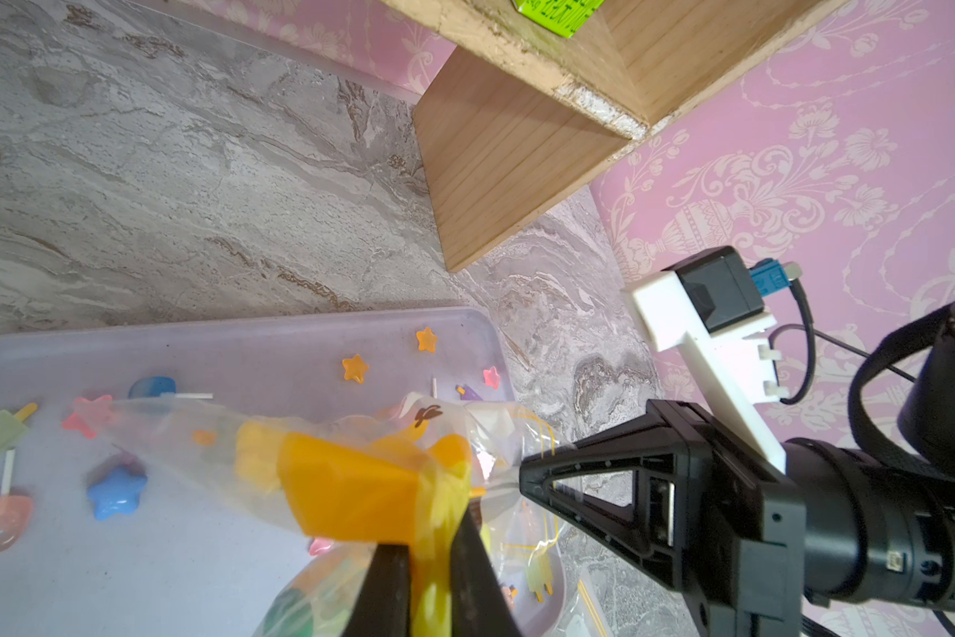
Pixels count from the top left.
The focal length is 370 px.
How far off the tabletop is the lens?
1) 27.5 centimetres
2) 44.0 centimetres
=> 1) 27.5 centimetres
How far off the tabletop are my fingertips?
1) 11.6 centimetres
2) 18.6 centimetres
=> 2) 18.6 centimetres
